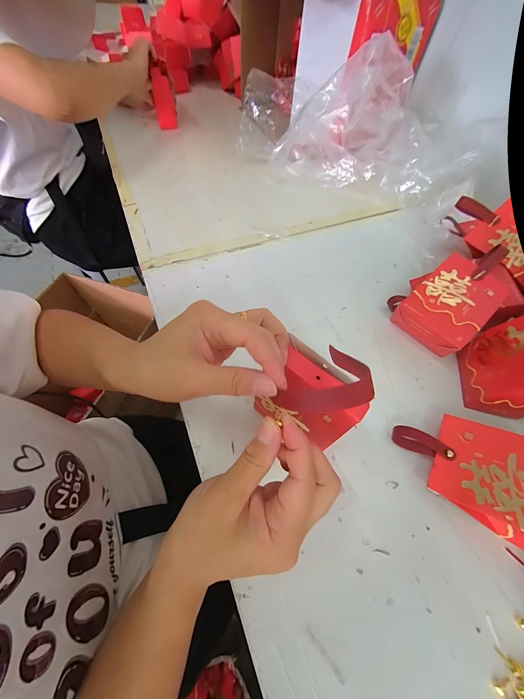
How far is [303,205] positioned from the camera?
20.76 inches

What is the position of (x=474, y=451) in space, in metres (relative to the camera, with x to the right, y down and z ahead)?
(0.216, 0.103, 0.250)

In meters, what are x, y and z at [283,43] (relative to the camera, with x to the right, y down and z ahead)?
(0.057, -0.798, 0.642)

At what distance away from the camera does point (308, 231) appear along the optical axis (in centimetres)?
46.9

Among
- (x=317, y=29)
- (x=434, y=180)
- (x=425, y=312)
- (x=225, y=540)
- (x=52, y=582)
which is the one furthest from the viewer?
(x=317, y=29)

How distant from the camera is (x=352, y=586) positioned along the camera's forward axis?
220 millimetres

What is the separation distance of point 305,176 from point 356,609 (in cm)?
70.0

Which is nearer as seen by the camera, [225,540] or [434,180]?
[225,540]

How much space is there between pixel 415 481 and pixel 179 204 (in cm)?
59.4

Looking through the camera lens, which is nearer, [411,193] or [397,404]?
[397,404]

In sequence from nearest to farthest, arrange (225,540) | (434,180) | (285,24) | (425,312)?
(225,540)
(425,312)
(434,180)
(285,24)

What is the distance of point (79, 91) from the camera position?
1.784ft

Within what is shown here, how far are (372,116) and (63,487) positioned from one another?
28.23 inches

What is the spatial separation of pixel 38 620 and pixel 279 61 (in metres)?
1.128

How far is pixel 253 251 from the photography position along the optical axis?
0.433m

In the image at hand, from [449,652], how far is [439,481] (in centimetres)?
12.7

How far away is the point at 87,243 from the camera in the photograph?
71.6 centimetres

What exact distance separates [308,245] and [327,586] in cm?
45.9

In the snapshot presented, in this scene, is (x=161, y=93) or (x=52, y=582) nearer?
(x=52, y=582)

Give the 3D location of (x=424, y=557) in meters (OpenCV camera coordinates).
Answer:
(0.154, 0.196, 0.233)

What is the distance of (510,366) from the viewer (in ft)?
0.891

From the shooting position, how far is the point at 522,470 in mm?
227

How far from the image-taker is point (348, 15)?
44.2cm
